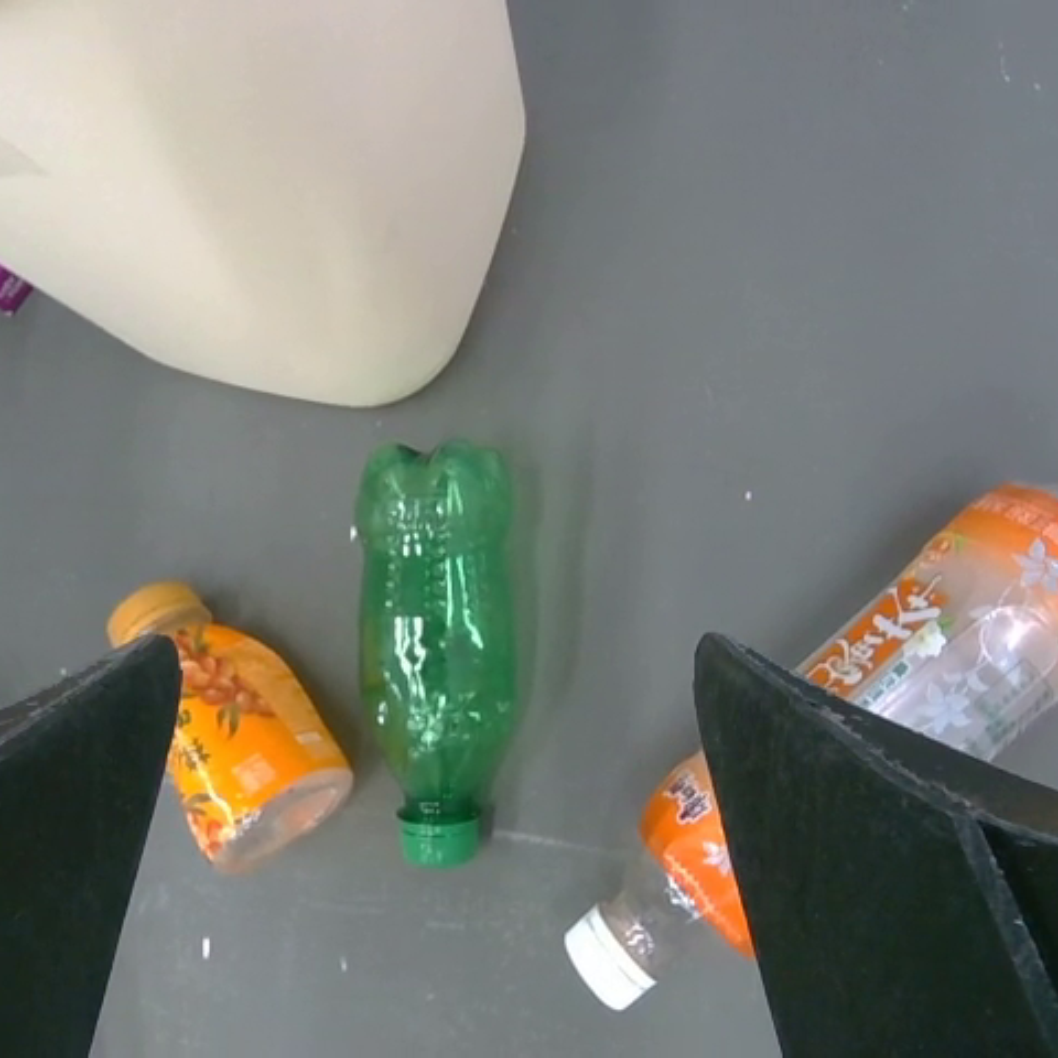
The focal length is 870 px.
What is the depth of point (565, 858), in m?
0.335
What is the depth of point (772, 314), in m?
0.362
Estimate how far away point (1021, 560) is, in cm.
26.3
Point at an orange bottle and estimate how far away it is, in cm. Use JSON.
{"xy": [258, 770], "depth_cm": 31.0}
